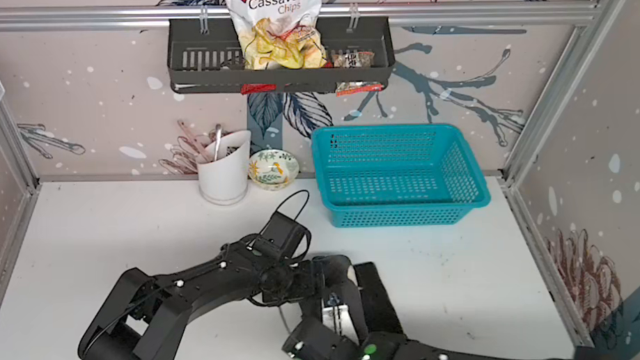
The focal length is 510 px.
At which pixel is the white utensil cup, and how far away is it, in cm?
(224, 181), 113.0 cm
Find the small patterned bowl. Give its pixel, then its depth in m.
(271, 168), 1.236 m
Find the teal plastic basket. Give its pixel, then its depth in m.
(368, 175), 1.237 m
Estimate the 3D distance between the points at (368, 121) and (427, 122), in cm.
14.6
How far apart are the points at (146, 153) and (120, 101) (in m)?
0.152
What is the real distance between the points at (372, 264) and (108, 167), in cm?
67.9
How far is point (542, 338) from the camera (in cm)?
97.7
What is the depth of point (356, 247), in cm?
110.1
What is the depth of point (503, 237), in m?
1.124
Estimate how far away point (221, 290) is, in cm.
65.9
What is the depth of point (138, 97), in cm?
113.0
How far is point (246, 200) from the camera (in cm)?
118.0
